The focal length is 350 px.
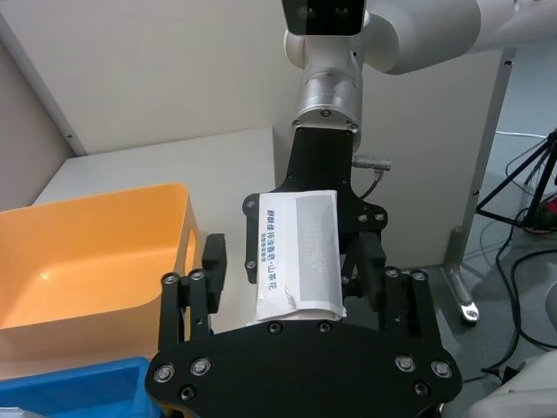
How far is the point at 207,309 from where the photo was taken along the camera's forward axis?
13.9 centimetres

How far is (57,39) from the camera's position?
0.711 m

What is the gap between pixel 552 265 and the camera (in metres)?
1.434

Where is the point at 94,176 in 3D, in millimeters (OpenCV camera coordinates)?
(-422, -75, 806)

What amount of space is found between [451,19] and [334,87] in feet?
0.548

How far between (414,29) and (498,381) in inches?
47.67

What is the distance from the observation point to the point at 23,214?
50.0 cm

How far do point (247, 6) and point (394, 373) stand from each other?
0.764m

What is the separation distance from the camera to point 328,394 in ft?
0.304

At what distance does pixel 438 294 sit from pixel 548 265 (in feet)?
1.620

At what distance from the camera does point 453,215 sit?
119.2cm

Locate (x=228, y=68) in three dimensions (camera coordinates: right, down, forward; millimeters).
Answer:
(-112, -314, 785)

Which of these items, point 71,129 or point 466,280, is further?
point 466,280

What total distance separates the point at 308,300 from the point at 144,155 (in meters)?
0.814

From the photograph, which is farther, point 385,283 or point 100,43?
point 100,43

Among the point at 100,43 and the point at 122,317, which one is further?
the point at 100,43

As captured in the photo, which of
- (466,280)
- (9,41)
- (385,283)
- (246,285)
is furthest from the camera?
(466,280)

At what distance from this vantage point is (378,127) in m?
0.937

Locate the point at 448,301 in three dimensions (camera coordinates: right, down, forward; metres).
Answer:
(0.662, 0.360, 1.360)

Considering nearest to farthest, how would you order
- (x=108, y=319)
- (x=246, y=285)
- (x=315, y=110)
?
(x=315, y=110)
(x=108, y=319)
(x=246, y=285)

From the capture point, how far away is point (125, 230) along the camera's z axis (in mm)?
534

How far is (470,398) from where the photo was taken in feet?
3.548

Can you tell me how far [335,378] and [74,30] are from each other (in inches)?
33.32
